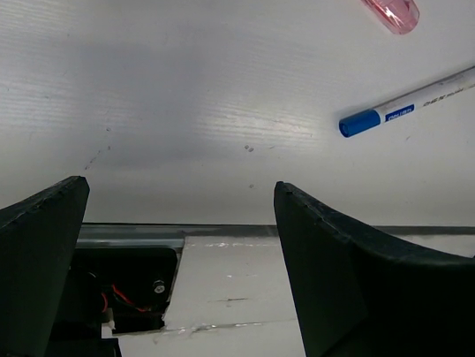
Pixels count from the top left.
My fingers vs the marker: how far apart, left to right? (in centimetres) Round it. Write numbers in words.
Twenty-two centimetres right.
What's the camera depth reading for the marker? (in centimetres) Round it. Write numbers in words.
Thirty centimetres.
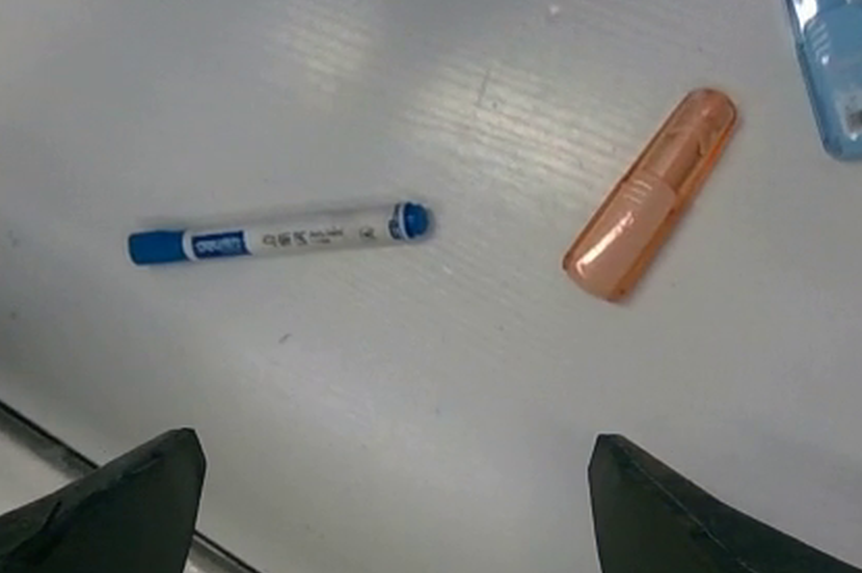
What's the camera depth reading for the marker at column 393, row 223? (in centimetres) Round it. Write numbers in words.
Thirty-three centimetres.
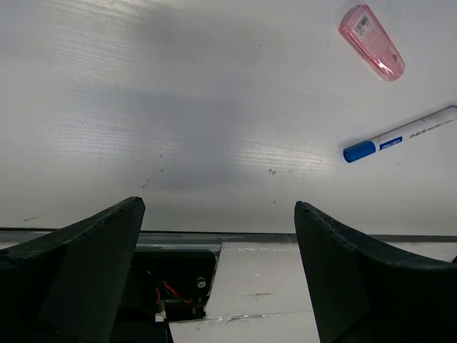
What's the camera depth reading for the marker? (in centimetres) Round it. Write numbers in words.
Thirty-one centimetres.
